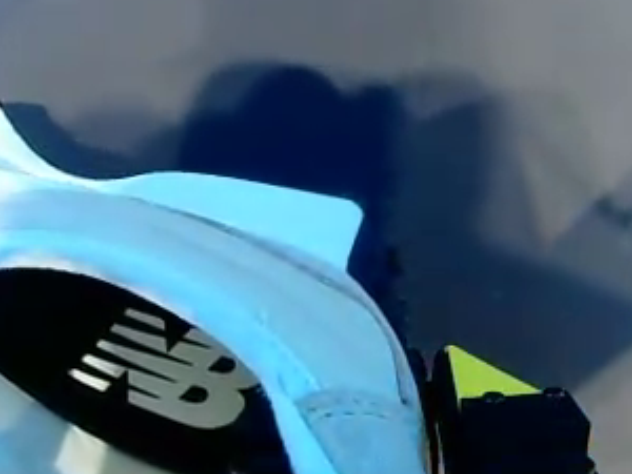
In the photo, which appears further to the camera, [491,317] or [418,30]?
[491,317]

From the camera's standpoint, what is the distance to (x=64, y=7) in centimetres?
17.1

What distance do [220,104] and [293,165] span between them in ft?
0.134

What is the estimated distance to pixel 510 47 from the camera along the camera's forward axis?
172 millimetres

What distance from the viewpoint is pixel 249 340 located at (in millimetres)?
81

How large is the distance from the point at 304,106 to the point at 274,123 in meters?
0.014

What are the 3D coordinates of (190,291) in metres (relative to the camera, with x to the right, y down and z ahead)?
(-0.025, 0.011, 0.085)

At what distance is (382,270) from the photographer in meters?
0.186

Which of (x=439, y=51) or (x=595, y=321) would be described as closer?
(x=439, y=51)

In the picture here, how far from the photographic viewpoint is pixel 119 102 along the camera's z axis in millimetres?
179

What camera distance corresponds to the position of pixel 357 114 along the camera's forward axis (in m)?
0.179

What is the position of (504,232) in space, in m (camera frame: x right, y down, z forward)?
(0.084, -0.001, 0.186)

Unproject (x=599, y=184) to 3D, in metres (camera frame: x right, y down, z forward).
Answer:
(0.136, -0.023, 0.182)

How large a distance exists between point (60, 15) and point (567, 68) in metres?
0.249

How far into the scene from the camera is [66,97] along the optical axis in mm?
178

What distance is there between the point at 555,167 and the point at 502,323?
78 millimetres

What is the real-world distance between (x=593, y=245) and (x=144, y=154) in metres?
0.214

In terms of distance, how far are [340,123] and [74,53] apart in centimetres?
13.2

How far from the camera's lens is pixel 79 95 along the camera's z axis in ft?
0.585

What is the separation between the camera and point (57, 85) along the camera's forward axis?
17.8 cm
